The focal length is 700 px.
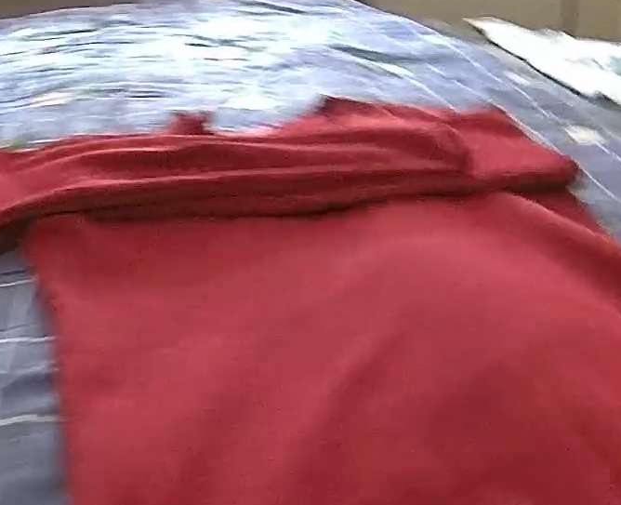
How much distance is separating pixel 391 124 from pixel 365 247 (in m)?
0.174

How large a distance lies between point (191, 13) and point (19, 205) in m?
0.978

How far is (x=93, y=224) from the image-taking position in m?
0.426

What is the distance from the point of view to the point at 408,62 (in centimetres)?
95.0

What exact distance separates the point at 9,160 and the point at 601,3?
2369 mm

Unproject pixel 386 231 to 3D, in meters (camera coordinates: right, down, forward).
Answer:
(0.049, -0.015, 0.449)

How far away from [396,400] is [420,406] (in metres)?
0.011

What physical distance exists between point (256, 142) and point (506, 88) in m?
0.467

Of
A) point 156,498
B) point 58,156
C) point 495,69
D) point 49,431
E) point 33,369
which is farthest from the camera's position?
point 495,69

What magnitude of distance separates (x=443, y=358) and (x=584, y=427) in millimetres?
76

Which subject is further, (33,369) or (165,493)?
(33,369)

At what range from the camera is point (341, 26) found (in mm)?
1159

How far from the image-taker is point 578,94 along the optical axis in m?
1.127

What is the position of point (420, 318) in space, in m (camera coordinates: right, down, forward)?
(0.057, 0.032, 0.352)

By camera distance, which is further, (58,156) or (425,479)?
(58,156)

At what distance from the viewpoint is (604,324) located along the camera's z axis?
1.159 feet

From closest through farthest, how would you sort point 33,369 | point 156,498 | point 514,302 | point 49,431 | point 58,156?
point 156,498 → point 49,431 → point 33,369 → point 514,302 → point 58,156

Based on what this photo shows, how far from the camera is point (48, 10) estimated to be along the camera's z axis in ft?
6.383

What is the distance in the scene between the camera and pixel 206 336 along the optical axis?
33.5 cm

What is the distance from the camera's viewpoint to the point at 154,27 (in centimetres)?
118.3

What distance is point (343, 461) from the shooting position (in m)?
0.258

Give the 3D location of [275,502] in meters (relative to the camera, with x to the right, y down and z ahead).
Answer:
(-0.011, 0.089, 0.236)
